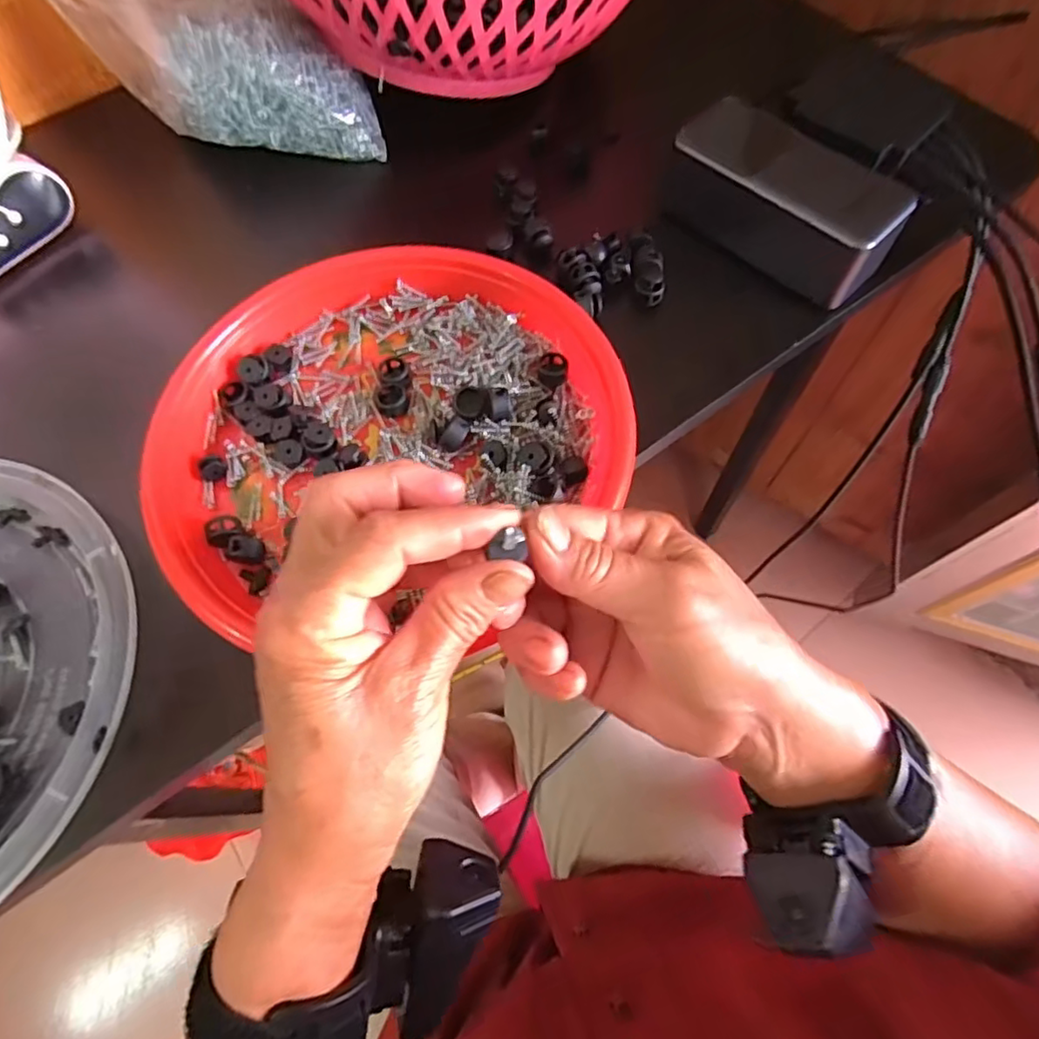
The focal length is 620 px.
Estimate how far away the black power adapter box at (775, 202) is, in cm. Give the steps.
Edge pixels: (674, 139), (886, 256)
Physical span ≈ 14.0 cm
Span in pixels = √((886 − 674)² + (256 − 139)²) = 242 px
Depth = focal length × physical span ÷ span in pixels = 620 × 14.0 ÷ 242 = 35.9 cm
